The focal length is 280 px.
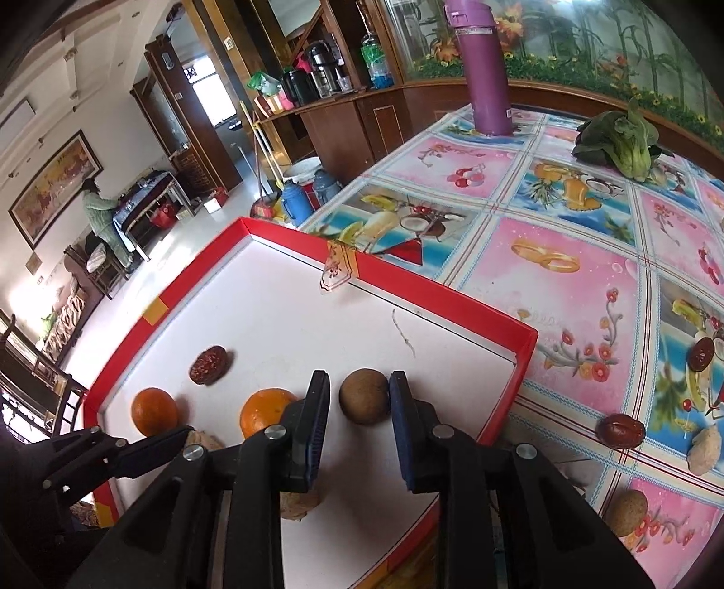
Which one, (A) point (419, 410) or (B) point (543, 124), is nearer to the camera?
(A) point (419, 410)

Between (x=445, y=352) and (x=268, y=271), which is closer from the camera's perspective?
(x=445, y=352)

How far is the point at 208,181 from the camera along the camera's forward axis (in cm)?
301.6

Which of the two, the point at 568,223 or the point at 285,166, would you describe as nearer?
the point at 568,223

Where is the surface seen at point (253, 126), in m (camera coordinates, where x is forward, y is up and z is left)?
(1.539, 1.249, 0.728)

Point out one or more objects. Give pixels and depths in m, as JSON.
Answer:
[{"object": "tablecloth", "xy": [565, 290], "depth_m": 0.144}]

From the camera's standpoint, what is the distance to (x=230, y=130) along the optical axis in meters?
3.34

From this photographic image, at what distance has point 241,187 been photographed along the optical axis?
294.8 centimetres

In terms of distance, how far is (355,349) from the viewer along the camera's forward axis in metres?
0.15

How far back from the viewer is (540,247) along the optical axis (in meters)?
0.17

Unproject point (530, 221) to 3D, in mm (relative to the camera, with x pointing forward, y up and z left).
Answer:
(190, 69, -141)

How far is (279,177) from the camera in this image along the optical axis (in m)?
1.89

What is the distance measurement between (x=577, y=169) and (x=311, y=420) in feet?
1.18

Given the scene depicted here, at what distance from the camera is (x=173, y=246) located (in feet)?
8.43

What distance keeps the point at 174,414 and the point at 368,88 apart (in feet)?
4.97

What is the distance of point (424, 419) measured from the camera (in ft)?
0.29

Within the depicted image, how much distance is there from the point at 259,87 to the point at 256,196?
135.2cm

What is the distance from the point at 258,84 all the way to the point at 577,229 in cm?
189.0
